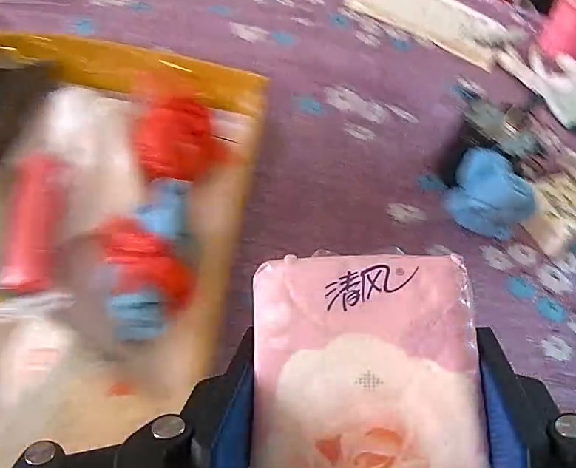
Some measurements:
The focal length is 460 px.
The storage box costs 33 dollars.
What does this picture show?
It shows a pink floral package between a gripper's jaws above a flower-patterned purple surface, with an open box of items to the left.

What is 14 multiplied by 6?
84

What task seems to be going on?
The gripper seems to be picking up or moving a pink package.

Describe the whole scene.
A gripper with dark jaws holds a pink package with a flower print and dark Chinese characters over a purple surface patterned with pale and blue flowers. On the left is a yellow-edged box or tray with blurry red, blue and white things inside. A few more blurry items, including something blue, lie towards the upper right.

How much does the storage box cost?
33 dollars

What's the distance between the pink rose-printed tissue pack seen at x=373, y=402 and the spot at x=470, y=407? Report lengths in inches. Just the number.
0.9

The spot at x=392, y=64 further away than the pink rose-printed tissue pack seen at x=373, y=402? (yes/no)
Yes.

